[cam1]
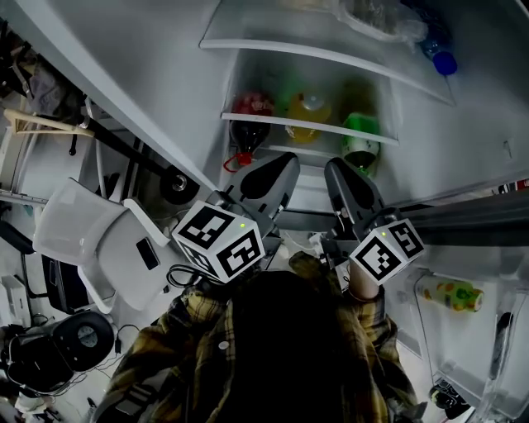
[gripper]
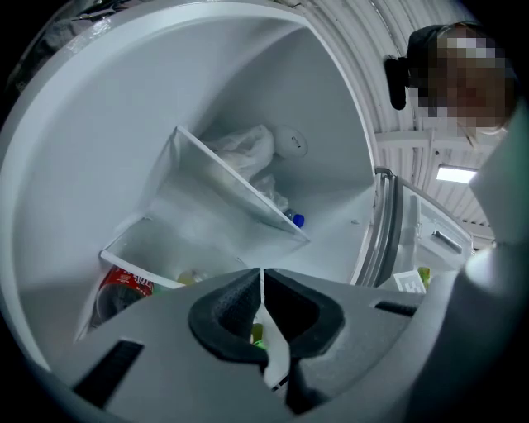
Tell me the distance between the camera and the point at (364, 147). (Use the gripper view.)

About 9.4 in

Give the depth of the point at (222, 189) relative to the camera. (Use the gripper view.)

About 14.0 in

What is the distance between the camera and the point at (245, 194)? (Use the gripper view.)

About 12.8 in

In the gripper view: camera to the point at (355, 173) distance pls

About 12.3 in

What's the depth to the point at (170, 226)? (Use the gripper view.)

About 14.3 in

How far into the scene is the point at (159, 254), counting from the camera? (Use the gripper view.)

About 13.2 in

